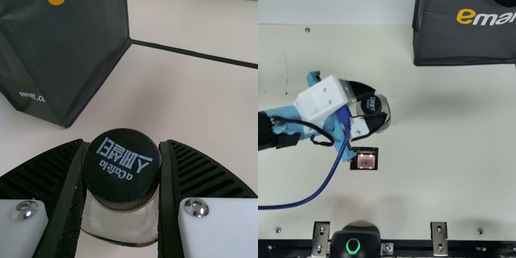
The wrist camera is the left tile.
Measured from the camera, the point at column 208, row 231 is 6.0 centimetres away.
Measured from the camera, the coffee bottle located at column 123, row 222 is 11.6 centimetres away.
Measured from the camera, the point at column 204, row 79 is 42.2 centimetres away.
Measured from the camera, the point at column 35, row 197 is 8.1 centimetres away.
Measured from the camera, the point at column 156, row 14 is 59.0 centimetres away.
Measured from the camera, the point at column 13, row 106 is 41.7 centimetres away.
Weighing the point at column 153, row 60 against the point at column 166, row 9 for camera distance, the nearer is the point at column 153, row 60.
